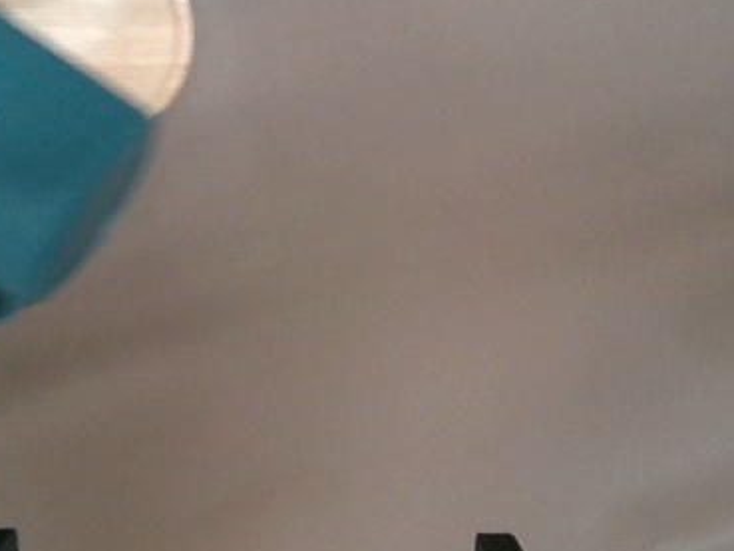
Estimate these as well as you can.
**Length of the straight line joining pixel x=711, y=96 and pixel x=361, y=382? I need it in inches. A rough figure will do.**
About 16in.

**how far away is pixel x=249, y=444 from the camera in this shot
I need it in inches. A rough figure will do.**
About 23in.

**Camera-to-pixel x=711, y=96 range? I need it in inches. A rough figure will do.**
About 27in.

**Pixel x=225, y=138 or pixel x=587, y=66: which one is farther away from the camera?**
Pixel x=587, y=66.

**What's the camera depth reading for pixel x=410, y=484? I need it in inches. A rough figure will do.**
About 26in.

